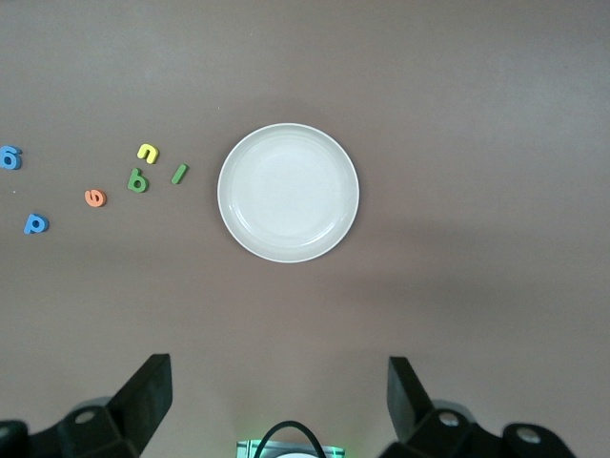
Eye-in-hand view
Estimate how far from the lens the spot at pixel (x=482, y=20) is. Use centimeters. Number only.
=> 48.7
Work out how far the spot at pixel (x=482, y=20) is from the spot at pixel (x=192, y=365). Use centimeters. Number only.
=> 67.5
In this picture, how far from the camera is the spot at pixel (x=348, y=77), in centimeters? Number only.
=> 50.3
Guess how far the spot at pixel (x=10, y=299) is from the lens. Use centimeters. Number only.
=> 58.2
